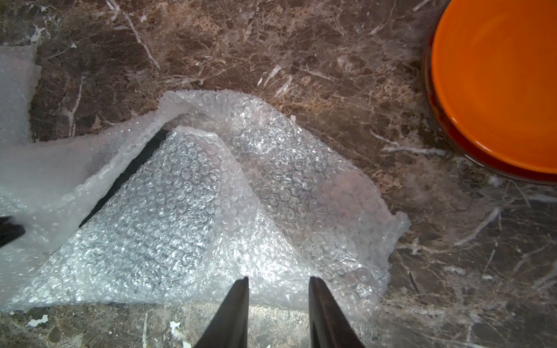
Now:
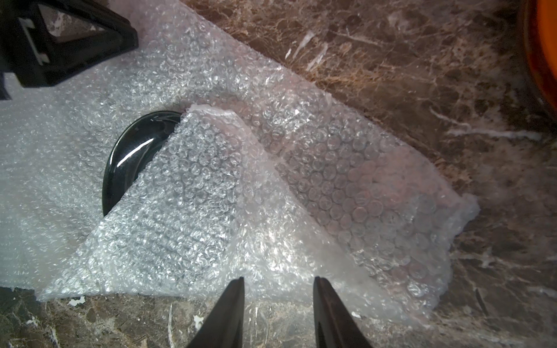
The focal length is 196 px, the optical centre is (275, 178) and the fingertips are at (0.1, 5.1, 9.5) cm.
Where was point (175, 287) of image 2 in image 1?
[151, 294]
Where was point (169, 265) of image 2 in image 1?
[146, 272]
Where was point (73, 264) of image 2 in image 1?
[44, 272]
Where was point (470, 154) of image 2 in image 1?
[400, 165]
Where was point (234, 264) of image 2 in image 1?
[210, 270]
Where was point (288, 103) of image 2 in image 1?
[262, 128]
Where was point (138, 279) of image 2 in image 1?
[113, 287]
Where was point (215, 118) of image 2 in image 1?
[198, 138]
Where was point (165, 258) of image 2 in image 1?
[143, 266]
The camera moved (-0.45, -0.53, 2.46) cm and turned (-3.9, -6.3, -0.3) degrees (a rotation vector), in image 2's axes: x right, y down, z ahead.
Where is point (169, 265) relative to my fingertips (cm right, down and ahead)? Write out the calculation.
In image 1: (146, 272)
Lens distortion: small, but non-square pixels can throw off triangulation
Depth by eye ≈ 15.8 cm
Right of the camera ≈ -8.6 cm
Down from the camera ≈ 6.6 cm
From the fingertips = (right, down, depth) - fingertips = (-8.6, 6.6, 15.8) - (0.1, 5.1, 9.5) = (-8.7, 1.5, 6.3) cm
Is that point where the fingertips would close? no
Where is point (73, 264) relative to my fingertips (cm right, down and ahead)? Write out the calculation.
In image 1: (44, 272)
Lens distortion: small
Corrected for the turn = (44, 272) rotated by (3.9, 6.3, 0.3) degrees = (94, 246)
Shift in x = 94 - 73 = 21 px
Pixels from centre = 94 - 275 = -181 px
Depth = (focal length · move right - pixels from centre · move ahead) / shift = (196 · (-0.45) - (-181) · 2.46) / 21 = (-88.2 - (-445.26)) / 21 = 357.06 / 21 = 17.0 cm
Right of the camera ≈ -17.6 cm
Down from the camera ≈ 6.9 cm
From the fingertips = (right, down, depth) - fingertips = (-17.6, 6.9, 17.0) - (0.1, 5.1, 9.5) = (-17.7, 1.8, 7.5) cm
Is that point where the fingertips would close? no
